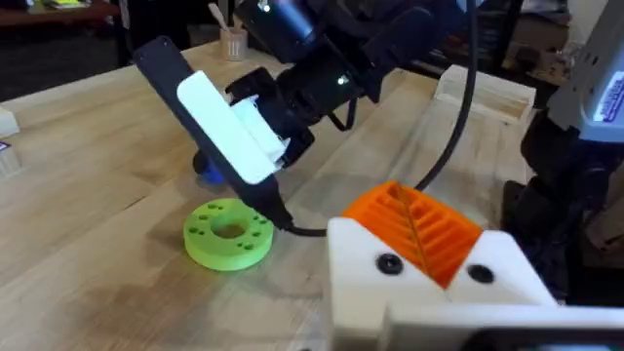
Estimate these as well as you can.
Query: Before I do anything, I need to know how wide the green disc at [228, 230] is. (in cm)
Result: Around 8.6 cm, I'd say.
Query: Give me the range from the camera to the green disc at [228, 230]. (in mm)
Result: I'd estimate 381 mm.
